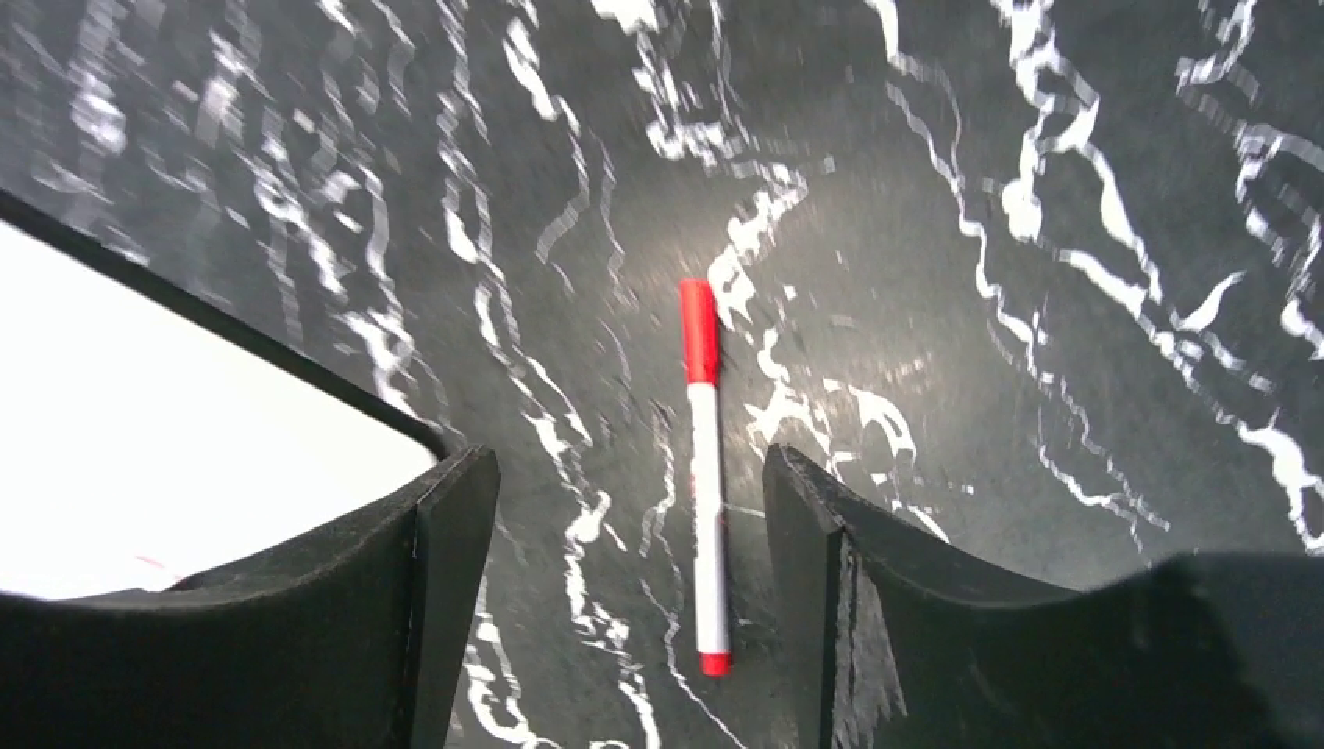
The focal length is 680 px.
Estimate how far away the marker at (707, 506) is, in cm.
24.2
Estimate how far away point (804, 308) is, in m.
0.251
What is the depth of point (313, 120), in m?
0.340
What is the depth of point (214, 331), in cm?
19.2
